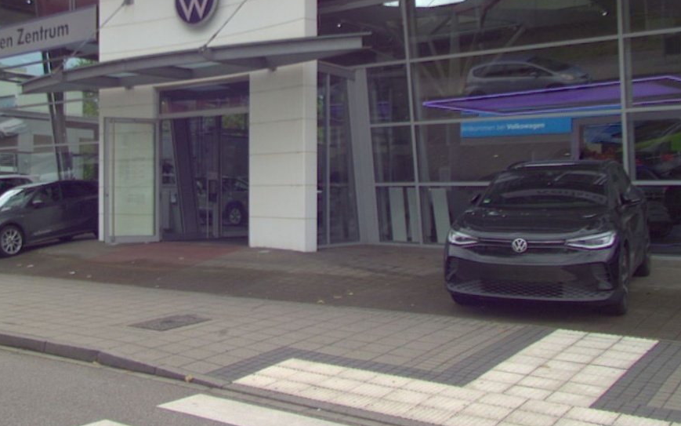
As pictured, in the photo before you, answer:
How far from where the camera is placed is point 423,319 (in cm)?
912

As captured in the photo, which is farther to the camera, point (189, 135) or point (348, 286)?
point (189, 135)

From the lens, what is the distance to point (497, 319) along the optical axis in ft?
29.6

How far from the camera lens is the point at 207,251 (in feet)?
47.2

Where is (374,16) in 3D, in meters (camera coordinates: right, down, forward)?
(0.67, -3.93, 16.32)

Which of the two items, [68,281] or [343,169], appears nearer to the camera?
[68,281]

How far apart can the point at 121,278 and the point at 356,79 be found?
231 inches

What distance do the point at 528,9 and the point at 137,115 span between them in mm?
16663

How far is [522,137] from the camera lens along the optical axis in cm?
3189

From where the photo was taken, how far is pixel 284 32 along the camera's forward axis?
13.6 meters

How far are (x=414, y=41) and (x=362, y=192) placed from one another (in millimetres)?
2917

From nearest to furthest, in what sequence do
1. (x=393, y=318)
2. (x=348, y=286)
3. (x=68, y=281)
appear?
(x=393, y=318) → (x=348, y=286) → (x=68, y=281)

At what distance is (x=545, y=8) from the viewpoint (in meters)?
27.4

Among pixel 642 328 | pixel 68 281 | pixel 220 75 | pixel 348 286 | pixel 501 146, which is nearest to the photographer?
pixel 642 328

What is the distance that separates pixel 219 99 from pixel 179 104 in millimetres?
1082

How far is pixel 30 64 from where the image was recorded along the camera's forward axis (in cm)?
2178

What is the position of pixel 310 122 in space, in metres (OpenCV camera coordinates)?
(-0.52, -1.49, 13.41)

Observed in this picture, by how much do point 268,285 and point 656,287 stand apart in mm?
4982

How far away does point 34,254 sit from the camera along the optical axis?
1560cm

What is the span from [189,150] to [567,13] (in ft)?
45.5

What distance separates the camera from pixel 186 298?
10664 mm

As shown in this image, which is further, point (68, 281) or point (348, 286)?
point (68, 281)

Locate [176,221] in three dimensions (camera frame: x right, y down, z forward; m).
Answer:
(-3.90, 0.22, 18.34)
